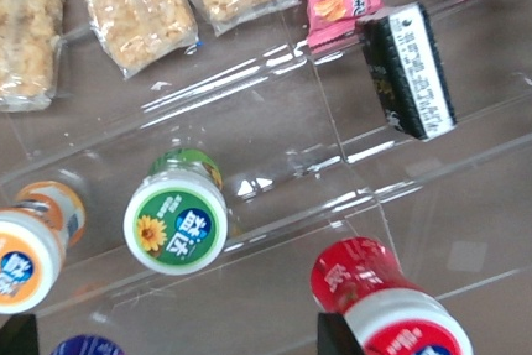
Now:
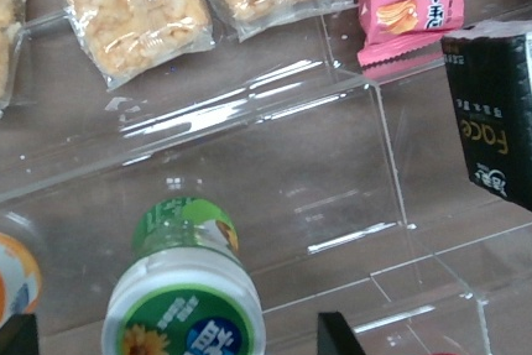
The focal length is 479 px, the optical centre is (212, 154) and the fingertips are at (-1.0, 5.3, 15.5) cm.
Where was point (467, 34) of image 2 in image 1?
[367, 17]
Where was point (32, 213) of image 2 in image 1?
[77, 167]
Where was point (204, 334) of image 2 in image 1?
[187, 220]
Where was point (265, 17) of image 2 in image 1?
[234, 17]
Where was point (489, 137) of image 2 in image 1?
[385, 89]
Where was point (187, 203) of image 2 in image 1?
[182, 152]
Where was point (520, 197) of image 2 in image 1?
[407, 128]
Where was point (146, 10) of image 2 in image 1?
[148, 19]
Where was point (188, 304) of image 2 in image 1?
[175, 201]
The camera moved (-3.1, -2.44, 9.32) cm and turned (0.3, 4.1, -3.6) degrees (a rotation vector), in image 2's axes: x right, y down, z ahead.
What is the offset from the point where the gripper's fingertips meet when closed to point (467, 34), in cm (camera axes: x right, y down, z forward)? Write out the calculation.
In image 1: (367, 17)
Lens distortion: small
Corrected for the turn = (367, 17) rotated by (-0.3, -4.1, 3.6) degrees = (338, 31)
Disparity in x = 338 - 467 = -129 px
Pixels from centre = 338 - 212 = 126 px
Depth = (focal length × move right - pixels from centre × move ahead) / disparity = (479 × (-3.1) - 126 × 9.32) / (-129) = (-1484.9 - 1174.32) / (-129) = -2659.22 / (-129) = 20.6 cm
Right of the camera = (x - centre x) × depth / focal length = (467 - 212) × 20.6 / 479 = 11.0 cm
Down from the camera = (y - centre y) × depth / focal length = (34 - 154) × 20.6 / 479 = -5.2 cm
Offset = (right, down, depth) - fingertips = (11.0, -5.2, 20.6) - (-1.0, 5.3, 15.5) = (12.0, -10.5, 5.1) cm
Between the fingers? no
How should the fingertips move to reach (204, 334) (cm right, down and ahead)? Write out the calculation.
In image 1: (187, 220)
Lens distortion: small
Corrected for the turn = (187, 220) rotated by (-0.3, -4.1, 3.6) degrees = (148, 220)
Disparity in y = 220 - 334 = -114 px
Pixels from centre = 220 - 154 = 66 px
Depth = (focal length × move down - pixels from centre × move ahead) / disparity = (479 × (-2.44) - 66 × 9.32) / (-114) = (-1168.76 - 615.12) / (-114) = -1783.88 / (-114) = 15.6 cm
Right of the camera = (x - centre x) × depth / focal length = (204 - 212) × 15.6 / 479 = -0.3 cm
Down from the camera = (y - centre y) × depth / focal length = (334 - 154) × 15.6 / 479 = 5.9 cm
Offset = (right, down, depth) - fingertips = (-0.3, 5.9, 15.6) - (-1.0, 5.3, 15.5) = (0.7, 0.6, 0.1) cm
Between the fingers? yes
